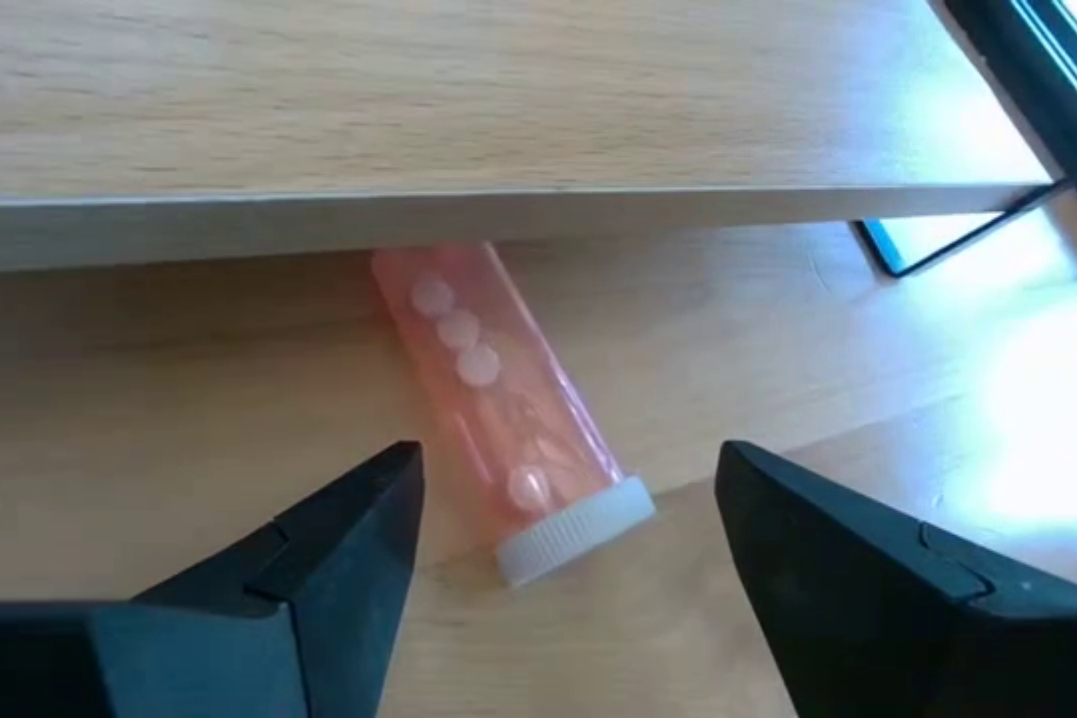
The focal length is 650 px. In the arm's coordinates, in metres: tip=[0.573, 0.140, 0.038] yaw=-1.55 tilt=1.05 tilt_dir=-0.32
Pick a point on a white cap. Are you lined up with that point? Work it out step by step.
White cap: pixel (571, 537)
Spot straight below the gripper: (489, 524)
Offset right in the image ≈ 0.010 m
Offset up in the image ≈ -0.005 m
Image right, in the arm's axes = (cos(yaw), sin(yaw)) = (cos(-1.55), sin(-1.55)) = (0.021, -1.000)
Image up, in the arm's axes = (-sin(yaw), cos(yaw)) = (1.000, 0.021)
Move = offset right * image right + offset up * image up = 0.010 * (0.021, -1.000) + (-0.005) * (1.000, 0.021) = (-0.005, -0.010) m
Target = tip + move = (0.573, 0.140) + (-0.005, -0.010) = (0.568, 0.130) m
Distance to move = sqrt((-0.005)^2 + (-0.010)^2) = 0.011 m
Lined up (within 0.02 m)? 0.011 < 0.02, so yes
